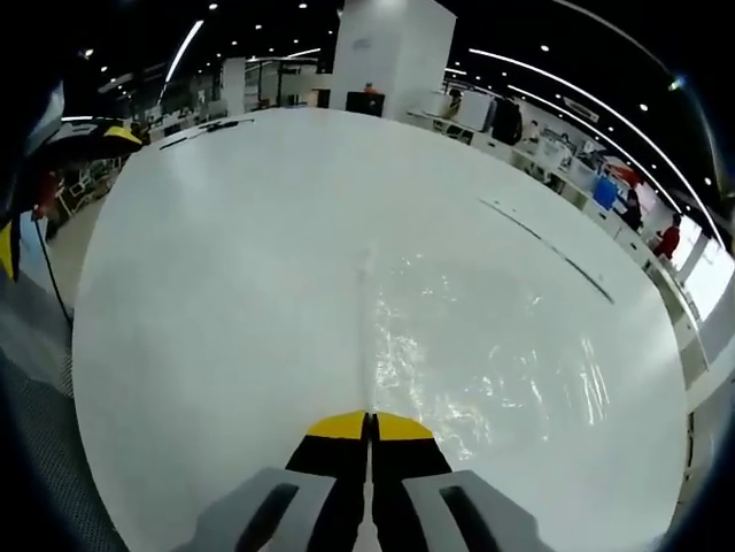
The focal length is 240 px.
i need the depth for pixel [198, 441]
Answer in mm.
91 millimetres.
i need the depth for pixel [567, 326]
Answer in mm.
185 millimetres.
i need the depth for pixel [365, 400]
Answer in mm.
126 millimetres.
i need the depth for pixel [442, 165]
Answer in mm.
453 millimetres.
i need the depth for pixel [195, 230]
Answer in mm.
210 millimetres.
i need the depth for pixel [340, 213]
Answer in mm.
253 millimetres.
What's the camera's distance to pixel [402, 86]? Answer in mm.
1709 millimetres.
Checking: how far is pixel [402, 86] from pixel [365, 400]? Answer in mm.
2649 millimetres.
